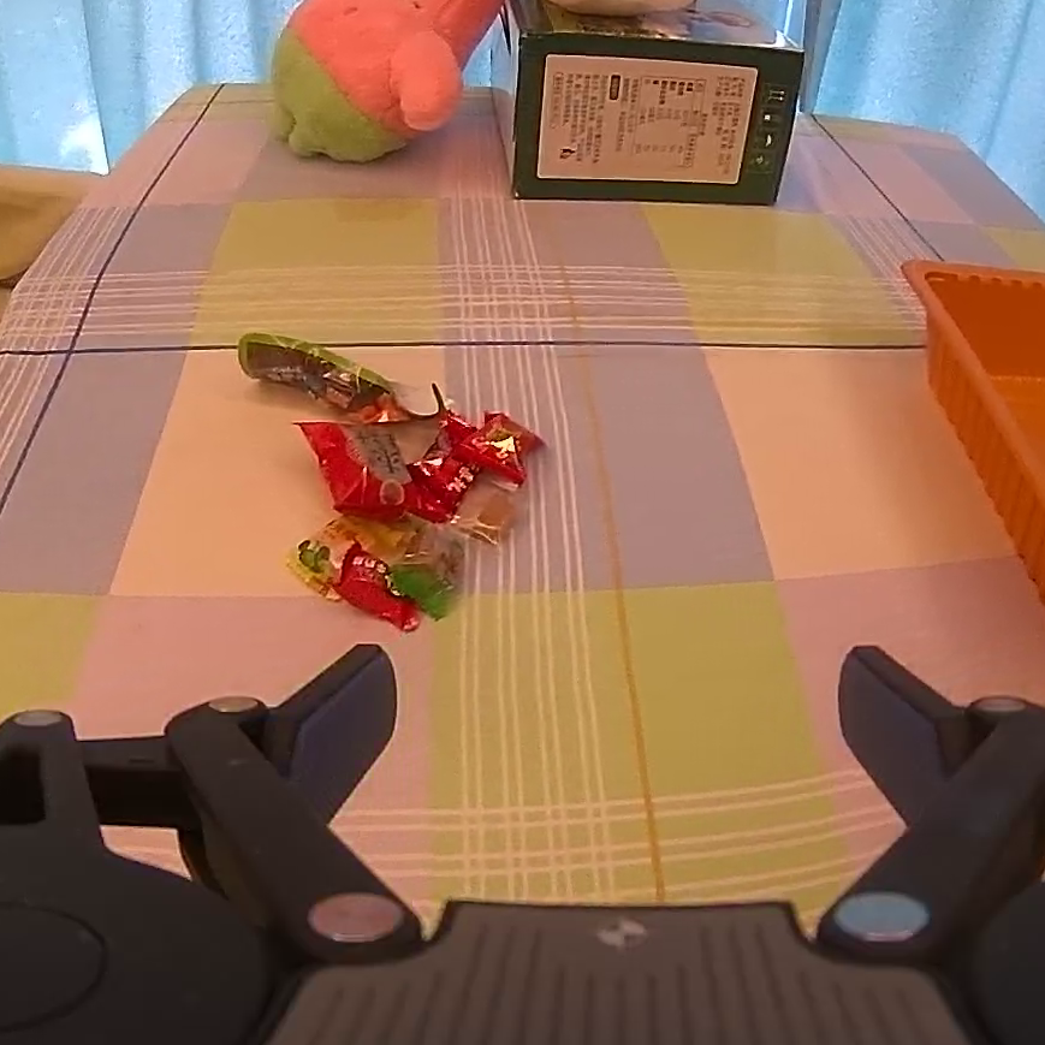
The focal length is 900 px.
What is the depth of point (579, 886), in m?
0.284
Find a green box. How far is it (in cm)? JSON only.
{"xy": [659, 108], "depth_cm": 61.1}
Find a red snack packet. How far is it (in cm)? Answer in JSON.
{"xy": [366, 471], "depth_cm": 37.3}
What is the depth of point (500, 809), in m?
0.303
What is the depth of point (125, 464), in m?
0.399
